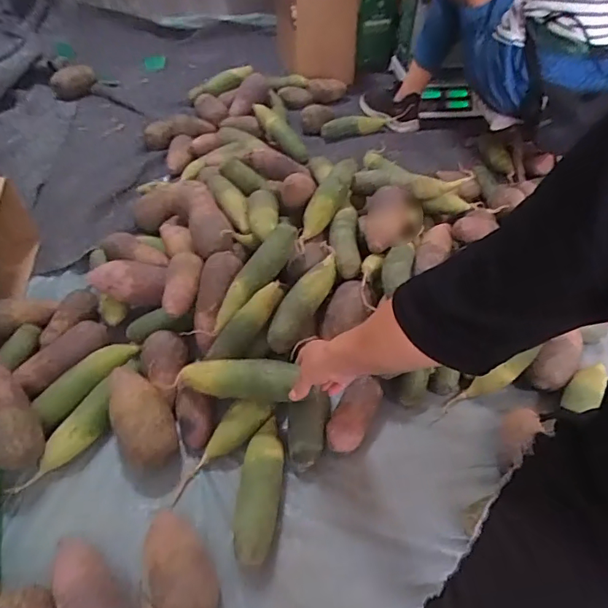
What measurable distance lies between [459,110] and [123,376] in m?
1.30

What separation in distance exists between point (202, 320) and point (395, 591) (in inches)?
19.58

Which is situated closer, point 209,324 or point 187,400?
point 187,400

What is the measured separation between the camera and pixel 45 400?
721 mm

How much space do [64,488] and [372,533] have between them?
1.465 feet

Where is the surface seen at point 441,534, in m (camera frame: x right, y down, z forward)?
(0.186, 0.313, 0.624)

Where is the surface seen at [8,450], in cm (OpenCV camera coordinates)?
(-40.3, 20.0, 62.7)

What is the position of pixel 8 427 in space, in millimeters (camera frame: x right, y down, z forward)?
(-407, 170, 634)

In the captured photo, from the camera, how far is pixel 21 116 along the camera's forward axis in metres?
1.34

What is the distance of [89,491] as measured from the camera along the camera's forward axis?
2.171 ft

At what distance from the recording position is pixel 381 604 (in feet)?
1.88

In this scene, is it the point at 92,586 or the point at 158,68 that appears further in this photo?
the point at 158,68

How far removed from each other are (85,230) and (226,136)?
46.5 cm

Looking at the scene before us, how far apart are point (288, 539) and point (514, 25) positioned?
104.6cm

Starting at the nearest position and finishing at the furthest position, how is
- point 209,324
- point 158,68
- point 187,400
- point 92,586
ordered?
point 92,586
point 187,400
point 209,324
point 158,68

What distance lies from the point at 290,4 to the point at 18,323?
125.2cm

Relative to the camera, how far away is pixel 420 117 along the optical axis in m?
1.42

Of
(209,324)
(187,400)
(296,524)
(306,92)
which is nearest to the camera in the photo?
(296,524)

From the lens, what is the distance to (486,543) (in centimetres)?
32.2

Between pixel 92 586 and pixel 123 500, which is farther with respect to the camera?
pixel 123 500

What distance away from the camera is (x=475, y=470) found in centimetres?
68.1

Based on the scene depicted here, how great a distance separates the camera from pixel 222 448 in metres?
0.69

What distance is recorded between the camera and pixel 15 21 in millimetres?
1775
